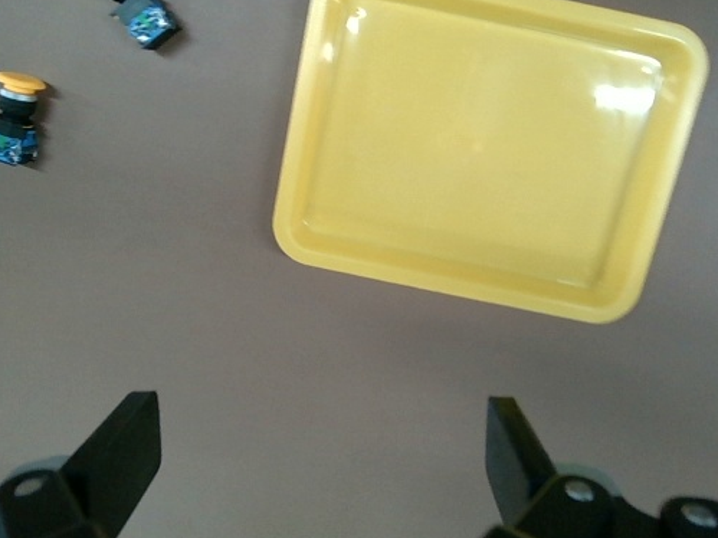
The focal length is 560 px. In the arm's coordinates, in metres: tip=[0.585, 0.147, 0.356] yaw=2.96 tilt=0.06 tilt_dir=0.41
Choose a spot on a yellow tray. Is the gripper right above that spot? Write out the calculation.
Yellow tray: at (476, 133)
Spot straight below the gripper: (369, 211)
Error right in the image ≈ 0.098 m
Error up in the image ≈ 0.072 m
Image right, in the arm's axes = (cos(yaw), sin(yaw)) = (cos(2.96), sin(2.96)) = (-0.984, 0.181)
Image up, in the arm's axes = (-sin(yaw), cos(yaw)) = (-0.181, -0.984)
Move = error right × image right + error up × image up = 0.098 × (-0.984, 0.181) + 0.072 × (-0.181, -0.984) = (-0.109, -0.053) m
Target = tip + move = (0.585, 0.147) + (-0.109, -0.053) = (0.476, 0.094) m
Distance to move = √((-0.109)² + (-0.053)²) = 0.121 m
Lined up (within 0.02 m)? 0.121 ≥ 0.02, so no
